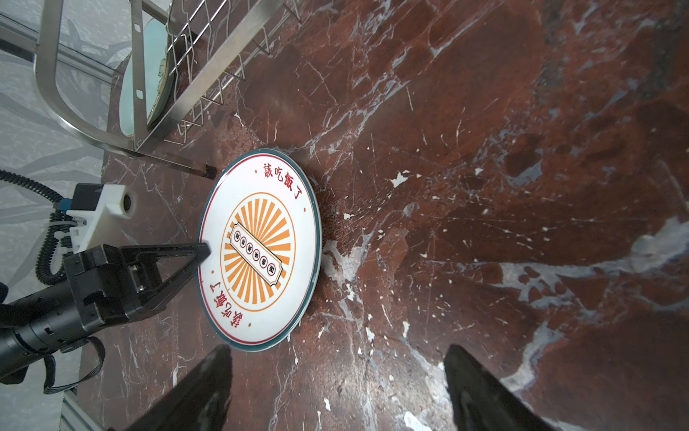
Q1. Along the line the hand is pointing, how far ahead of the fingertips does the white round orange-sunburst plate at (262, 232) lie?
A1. About 15.5 cm

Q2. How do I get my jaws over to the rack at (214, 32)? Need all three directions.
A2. 17.4 cm to the left, 15.5 cm up and 37.6 cm forward

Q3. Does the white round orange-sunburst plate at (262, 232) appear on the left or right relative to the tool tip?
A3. Left

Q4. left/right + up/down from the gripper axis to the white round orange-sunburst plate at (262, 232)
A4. 7.2 cm to the left and 3.7 cm down

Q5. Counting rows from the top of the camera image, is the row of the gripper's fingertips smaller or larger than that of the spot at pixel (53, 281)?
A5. Larger

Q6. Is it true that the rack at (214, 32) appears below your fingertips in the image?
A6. No

